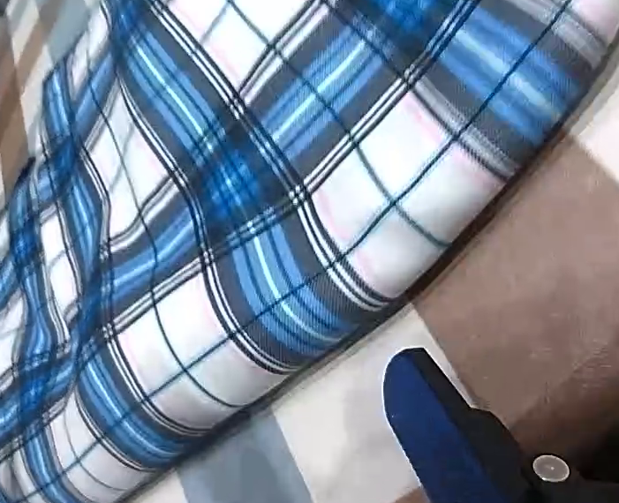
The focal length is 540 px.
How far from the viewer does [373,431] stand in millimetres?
157

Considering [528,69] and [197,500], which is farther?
[197,500]

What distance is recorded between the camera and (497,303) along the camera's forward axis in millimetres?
137

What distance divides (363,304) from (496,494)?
0.075 m

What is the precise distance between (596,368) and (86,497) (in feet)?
0.679

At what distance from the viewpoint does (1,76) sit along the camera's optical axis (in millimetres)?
507

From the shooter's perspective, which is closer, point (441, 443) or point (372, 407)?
point (441, 443)

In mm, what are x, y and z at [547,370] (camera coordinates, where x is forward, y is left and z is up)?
(125, -60, -30)

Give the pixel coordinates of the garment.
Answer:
(288, 79)

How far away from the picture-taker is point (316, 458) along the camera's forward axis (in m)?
0.169

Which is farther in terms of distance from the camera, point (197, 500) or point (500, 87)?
point (197, 500)

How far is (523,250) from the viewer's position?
0.134 metres

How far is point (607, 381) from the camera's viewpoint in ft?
0.374

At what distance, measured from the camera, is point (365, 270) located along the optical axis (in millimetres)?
142

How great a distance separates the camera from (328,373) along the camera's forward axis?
0.172 metres

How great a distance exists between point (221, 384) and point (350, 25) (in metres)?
0.114

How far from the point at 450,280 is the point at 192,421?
0.317ft

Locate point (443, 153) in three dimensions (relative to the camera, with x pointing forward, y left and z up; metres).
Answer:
(0.130, -0.034, 0.023)
